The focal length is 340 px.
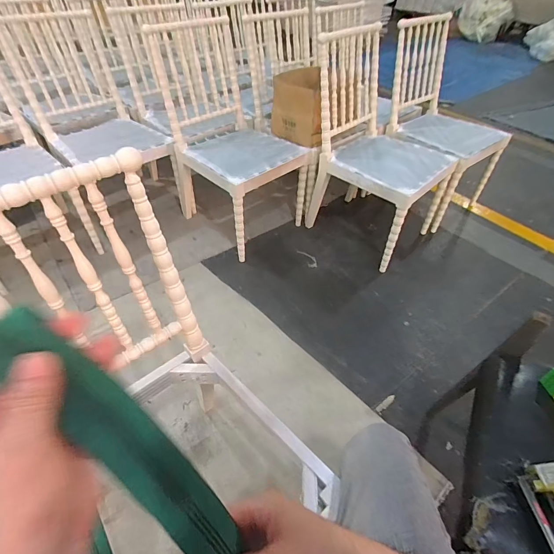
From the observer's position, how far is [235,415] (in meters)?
1.101

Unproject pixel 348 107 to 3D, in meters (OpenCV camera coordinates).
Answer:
(0.318, -0.747, 1.488)

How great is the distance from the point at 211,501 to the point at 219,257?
1464 mm

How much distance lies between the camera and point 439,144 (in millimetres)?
1574

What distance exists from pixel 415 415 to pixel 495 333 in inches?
20.35

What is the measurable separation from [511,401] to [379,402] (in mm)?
506

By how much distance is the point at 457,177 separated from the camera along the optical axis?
153.3 cm

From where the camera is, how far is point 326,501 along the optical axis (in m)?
0.592

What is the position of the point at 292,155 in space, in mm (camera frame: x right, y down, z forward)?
(69, -551, 1527)

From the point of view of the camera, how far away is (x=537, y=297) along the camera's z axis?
1.500m

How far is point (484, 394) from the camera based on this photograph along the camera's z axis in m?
0.695

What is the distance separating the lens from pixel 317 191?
5.420 ft

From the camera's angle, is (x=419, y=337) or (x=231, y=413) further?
(x=419, y=337)

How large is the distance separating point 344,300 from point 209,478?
2.840 ft

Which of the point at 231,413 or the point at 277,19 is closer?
the point at 231,413

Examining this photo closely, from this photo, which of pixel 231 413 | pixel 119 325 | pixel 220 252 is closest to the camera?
pixel 119 325

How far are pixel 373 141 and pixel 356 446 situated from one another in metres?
1.474

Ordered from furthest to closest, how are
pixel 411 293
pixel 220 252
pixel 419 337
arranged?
pixel 220 252, pixel 411 293, pixel 419 337

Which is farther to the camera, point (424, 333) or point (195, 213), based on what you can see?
point (195, 213)

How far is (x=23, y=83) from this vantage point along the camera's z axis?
57.57 inches

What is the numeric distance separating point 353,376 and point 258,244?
827 mm

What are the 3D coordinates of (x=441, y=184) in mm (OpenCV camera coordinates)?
(772, -435, 1584)

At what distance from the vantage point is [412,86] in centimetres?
170.0
